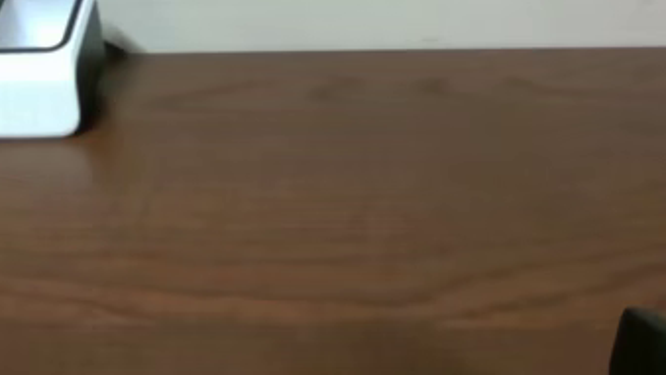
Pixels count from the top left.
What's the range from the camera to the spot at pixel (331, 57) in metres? ~0.591 m
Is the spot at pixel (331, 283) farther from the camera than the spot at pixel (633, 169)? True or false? false
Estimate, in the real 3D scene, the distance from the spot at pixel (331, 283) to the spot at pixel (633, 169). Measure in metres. ~0.231 m
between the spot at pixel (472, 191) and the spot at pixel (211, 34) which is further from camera the spot at pixel (211, 34)
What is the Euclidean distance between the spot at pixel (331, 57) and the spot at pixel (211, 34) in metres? ~0.117 m
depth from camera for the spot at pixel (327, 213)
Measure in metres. ~0.396 m
